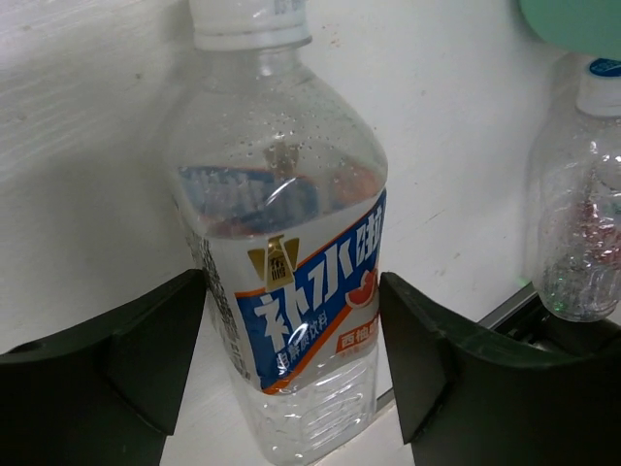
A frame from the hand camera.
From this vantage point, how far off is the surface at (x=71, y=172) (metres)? Roughly 0.13 m.
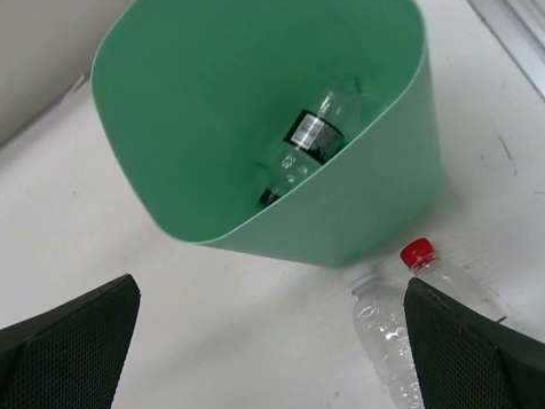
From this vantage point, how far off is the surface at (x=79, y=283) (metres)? Roughly 0.66 m.
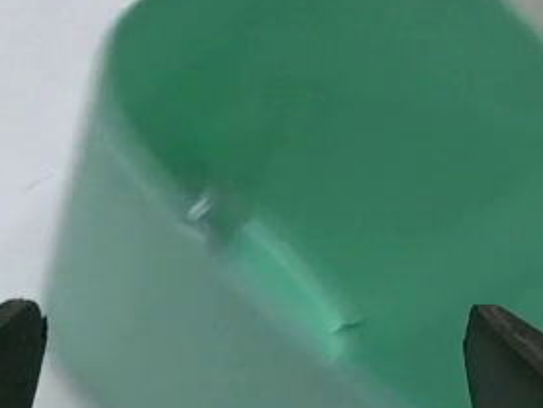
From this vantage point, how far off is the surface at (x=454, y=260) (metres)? Roughly 0.45 m.
